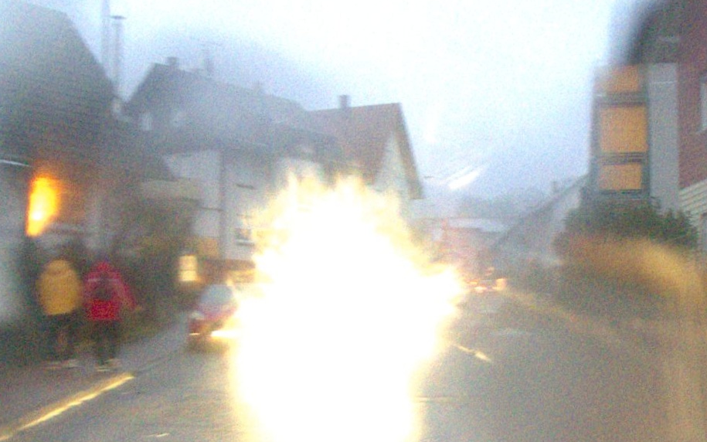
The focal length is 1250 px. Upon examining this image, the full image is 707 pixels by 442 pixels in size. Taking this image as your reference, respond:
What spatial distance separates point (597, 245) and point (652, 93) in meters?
11.7

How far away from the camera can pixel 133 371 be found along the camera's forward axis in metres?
19.8

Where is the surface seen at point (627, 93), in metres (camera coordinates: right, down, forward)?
(8.08, -3.57, 36.83)

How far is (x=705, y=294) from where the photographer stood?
18907 mm

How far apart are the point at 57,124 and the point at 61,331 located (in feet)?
46.5

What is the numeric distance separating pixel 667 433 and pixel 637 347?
10185mm

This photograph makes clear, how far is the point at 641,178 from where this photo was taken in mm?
36498

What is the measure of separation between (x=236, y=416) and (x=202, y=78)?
54.3 metres

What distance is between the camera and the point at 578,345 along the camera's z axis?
27.8 metres

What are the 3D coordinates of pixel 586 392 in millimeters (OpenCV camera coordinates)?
(3194, 2242, 16987)

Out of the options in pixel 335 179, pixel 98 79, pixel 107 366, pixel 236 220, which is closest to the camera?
pixel 107 366

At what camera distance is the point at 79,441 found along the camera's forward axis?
1177cm

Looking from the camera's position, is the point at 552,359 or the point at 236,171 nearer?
the point at 552,359

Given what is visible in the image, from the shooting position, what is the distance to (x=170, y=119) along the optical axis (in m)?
64.5

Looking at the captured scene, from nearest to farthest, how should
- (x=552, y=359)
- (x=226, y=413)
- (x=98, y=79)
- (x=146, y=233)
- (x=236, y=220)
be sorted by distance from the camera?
(x=226, y=413) → (x=552, y=359) → (x=146, y=233) → (x=98, y=79) → (x=236, y=220)

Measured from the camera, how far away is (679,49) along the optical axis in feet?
90.1

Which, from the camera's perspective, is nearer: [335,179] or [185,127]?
[185,127]

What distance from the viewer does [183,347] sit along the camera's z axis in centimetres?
2723

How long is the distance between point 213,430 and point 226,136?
164 ft

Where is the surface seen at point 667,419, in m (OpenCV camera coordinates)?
(3.43, 2.06, 13.43)

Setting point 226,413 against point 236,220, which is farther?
point 236,220

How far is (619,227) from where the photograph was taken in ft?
80.3

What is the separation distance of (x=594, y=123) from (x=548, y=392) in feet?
66.5
